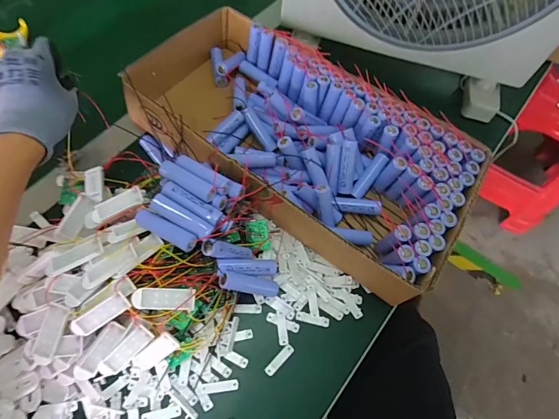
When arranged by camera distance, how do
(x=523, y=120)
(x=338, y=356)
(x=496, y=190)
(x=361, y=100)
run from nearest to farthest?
(x=338, y=356), (x=361, y=100), (x=523, y=120), (x=496, y=190)

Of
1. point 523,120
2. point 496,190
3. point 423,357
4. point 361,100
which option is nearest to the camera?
point 361,100

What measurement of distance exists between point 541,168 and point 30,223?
161.1cm

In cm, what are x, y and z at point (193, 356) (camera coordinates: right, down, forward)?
(-9.1, 15.4, 39.6)

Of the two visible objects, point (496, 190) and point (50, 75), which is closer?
point (50, 75)

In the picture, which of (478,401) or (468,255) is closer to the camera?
(478,401)

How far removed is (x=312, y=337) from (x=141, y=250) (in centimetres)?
20.6

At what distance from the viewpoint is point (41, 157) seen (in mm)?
338

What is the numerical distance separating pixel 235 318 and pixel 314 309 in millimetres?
88

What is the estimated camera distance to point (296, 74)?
1.661 ft

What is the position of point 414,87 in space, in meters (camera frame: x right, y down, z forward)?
(0.234, -0.212, 0.668)

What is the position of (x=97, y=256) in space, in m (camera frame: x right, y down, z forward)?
(-0.181, 0.046, 0.369)

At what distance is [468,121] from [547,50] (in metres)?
0.124

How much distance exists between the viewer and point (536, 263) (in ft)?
4.003

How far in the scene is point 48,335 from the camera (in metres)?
0.353

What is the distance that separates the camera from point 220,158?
418mm

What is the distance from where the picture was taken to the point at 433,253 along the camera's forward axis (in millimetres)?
396

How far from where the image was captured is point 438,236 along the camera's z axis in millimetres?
405

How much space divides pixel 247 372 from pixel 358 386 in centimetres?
34.5

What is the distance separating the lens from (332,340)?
0.422 meters

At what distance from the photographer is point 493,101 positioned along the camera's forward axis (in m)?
0.561

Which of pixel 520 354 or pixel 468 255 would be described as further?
pixel 468 255

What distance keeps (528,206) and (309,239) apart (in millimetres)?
1008
